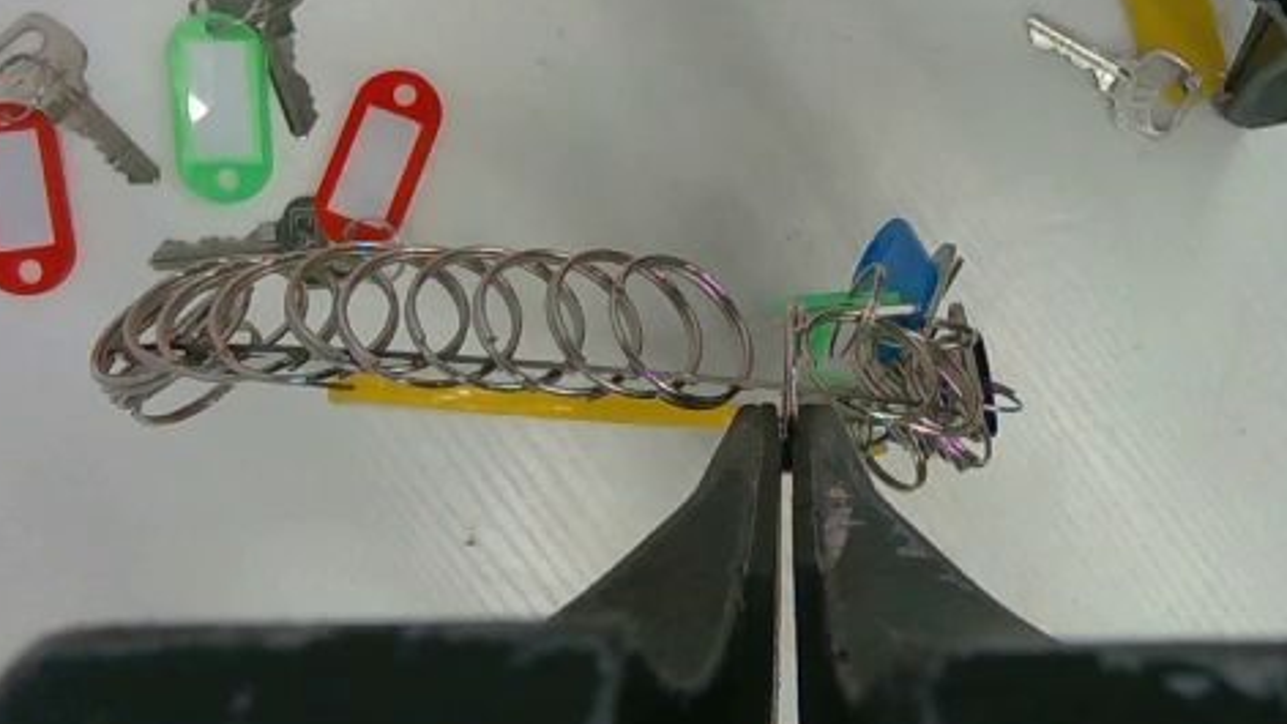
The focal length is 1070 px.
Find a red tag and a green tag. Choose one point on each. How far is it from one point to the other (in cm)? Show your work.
Red tag: at (6, 146), depth ≈ 26.6 cm
Green tag: at (219, 80), depth ≈ 27.2 cm
Offset in the image plane ≈ 5.4 cm
Depth offset = 27.2 - 26.6 = 0.6 cm
Distance = √(offset in the image plane² + depth offset²) = √(5.4² + 0.6²) = 5.4 cm
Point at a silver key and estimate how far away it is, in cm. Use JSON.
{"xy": [31, 66], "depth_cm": 26.9}
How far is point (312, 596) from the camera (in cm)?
27.1
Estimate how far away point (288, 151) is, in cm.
27.6
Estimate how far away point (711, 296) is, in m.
0.278
